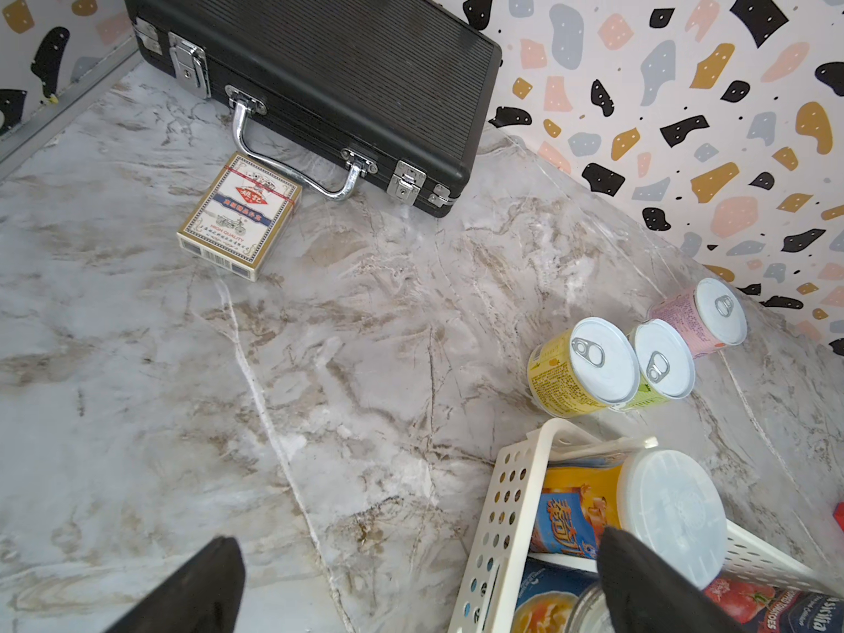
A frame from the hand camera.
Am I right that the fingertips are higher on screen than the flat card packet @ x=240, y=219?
No
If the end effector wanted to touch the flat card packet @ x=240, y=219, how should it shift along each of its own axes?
Left 5.6 in, then up 1.4 in, then forward 9.4 in
